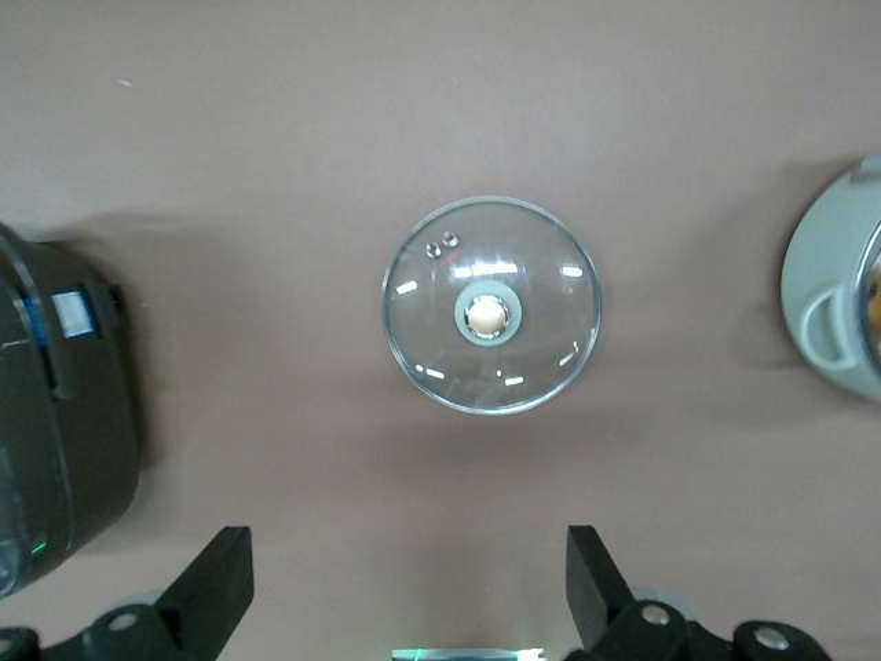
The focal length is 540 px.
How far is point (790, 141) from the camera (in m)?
0.529
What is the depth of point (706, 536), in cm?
61.6
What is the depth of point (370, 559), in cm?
66.6
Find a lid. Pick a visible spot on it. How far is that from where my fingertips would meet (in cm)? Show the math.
Where the fingertips would meet: pixel (411, 538), depth ~ 16.4 cm
Lid: pixel (493, 303), depth ~ 54.3 cm
Forward = object depth - fingertip depth = 54.3 - 16.4 = 37.9 cm
Right of the fingertips ~ 6.0 cm
Down from the fingertips ~ -9.6 cm
Total distance = sqrt(forward**2 + right**2 + down**2) = sqrt(37.9**2 + 6.0**2 + (-9.6)**2) = 39.6 cm
